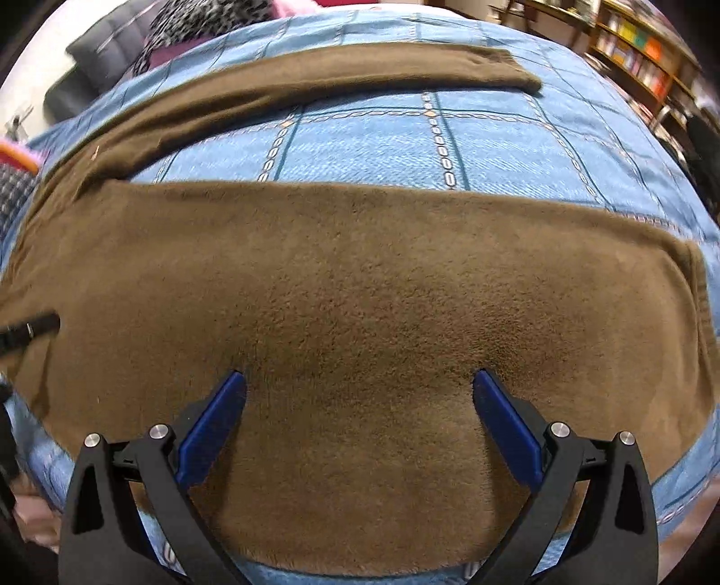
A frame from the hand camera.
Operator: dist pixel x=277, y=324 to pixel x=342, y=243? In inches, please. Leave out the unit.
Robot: 1.9
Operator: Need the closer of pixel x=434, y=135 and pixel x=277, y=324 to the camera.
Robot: pixel x=277, y=324
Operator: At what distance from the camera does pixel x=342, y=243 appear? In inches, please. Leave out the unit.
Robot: 5.1
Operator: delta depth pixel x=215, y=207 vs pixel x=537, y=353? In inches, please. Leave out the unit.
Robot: 2.3
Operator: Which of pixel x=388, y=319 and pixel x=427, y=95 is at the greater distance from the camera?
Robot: pixel x=427, y=95
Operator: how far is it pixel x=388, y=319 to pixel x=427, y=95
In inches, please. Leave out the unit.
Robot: 9.5
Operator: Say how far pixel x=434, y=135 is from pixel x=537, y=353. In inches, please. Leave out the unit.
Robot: 6.9
